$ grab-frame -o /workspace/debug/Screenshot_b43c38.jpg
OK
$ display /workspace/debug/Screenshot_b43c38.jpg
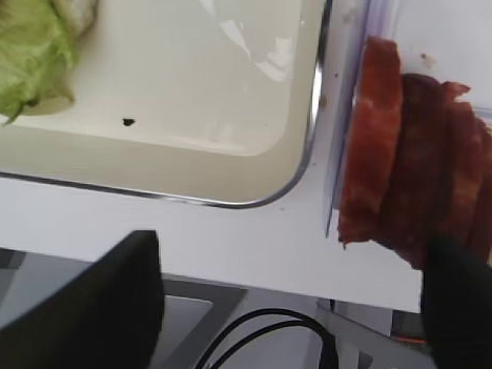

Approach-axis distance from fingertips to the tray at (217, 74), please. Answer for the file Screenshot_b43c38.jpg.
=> 9.9 centimetres ahead.
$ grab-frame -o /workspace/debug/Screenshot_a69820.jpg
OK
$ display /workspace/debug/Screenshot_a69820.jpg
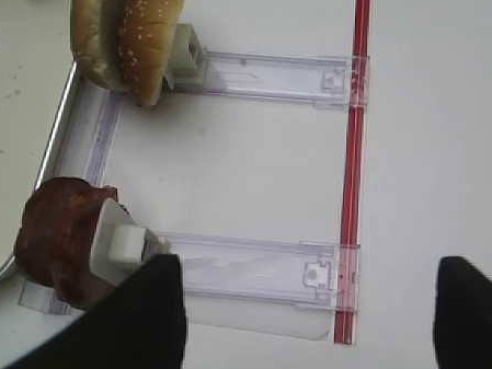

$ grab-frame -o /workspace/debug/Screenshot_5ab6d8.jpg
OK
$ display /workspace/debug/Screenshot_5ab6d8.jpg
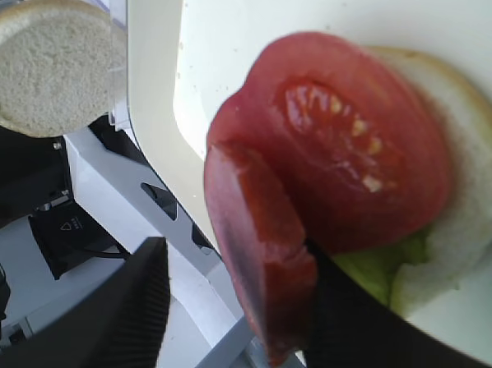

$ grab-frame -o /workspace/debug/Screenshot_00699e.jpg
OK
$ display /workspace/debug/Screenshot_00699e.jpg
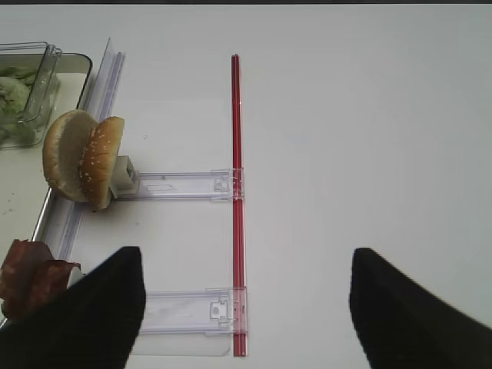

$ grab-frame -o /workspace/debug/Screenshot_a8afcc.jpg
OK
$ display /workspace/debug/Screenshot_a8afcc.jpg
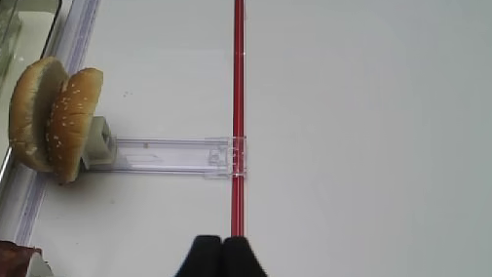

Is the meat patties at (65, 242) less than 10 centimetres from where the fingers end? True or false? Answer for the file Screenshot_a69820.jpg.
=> False
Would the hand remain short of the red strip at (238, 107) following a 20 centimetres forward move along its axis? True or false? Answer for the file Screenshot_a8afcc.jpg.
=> True
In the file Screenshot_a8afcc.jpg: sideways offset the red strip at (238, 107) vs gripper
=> 1.7 centimetres to the right, more or less.
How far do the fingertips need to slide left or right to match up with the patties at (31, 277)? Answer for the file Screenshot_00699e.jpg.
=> My estimate is 16.3 centimetres to the left.
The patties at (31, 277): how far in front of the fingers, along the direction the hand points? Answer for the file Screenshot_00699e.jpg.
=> About 14.0 centimetres, forward only.
